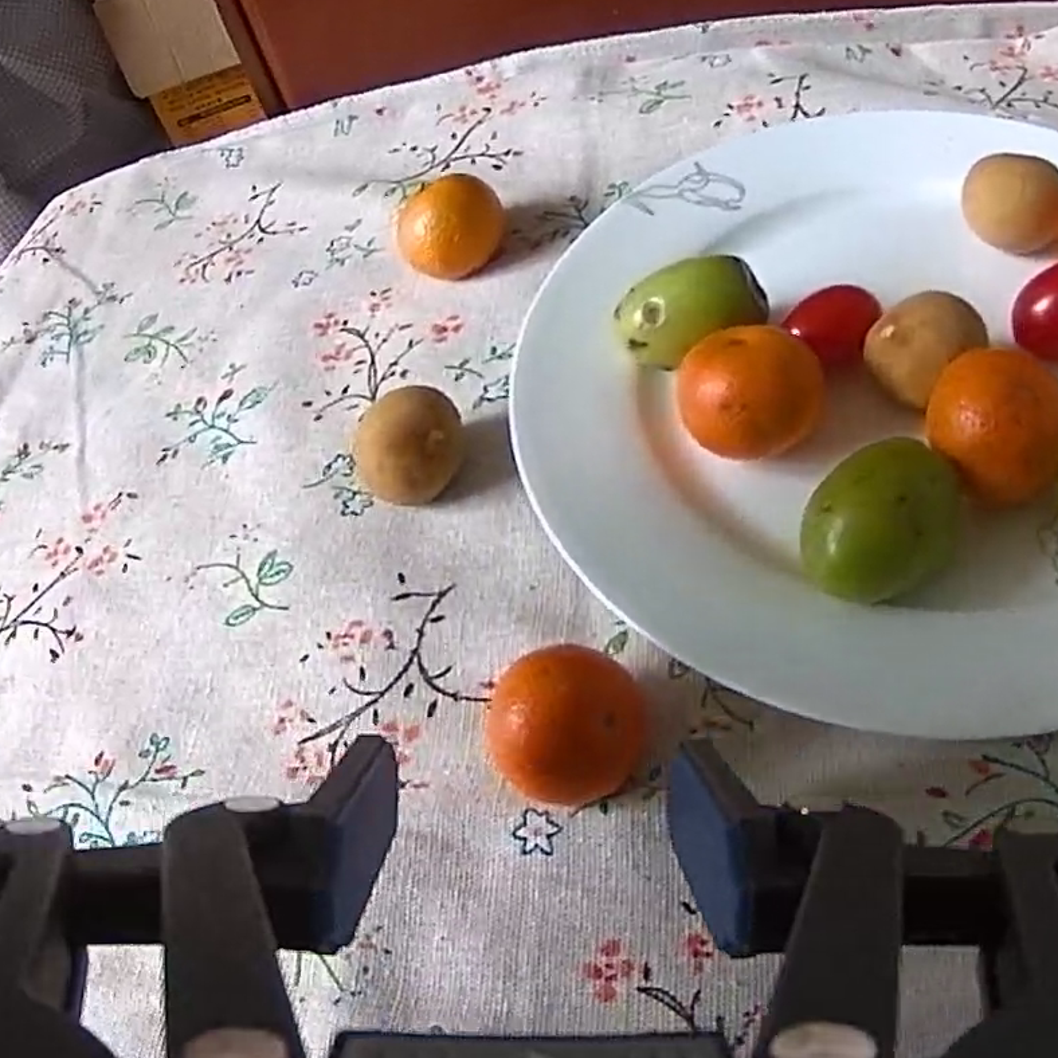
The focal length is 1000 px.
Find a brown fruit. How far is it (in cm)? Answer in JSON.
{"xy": [408, 443], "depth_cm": 23.3}
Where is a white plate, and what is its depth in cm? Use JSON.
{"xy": [811, 215], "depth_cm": 26.9}
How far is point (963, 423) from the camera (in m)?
0.186
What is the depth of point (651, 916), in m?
0.169
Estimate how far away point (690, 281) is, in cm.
22.8
